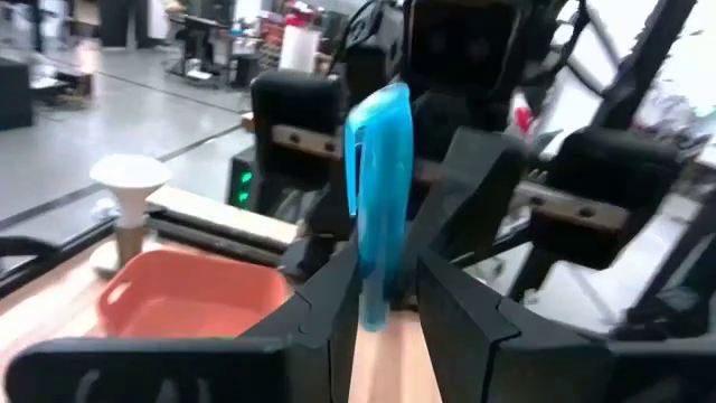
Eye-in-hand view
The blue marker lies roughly 4.7 centimeters from the fingertips.
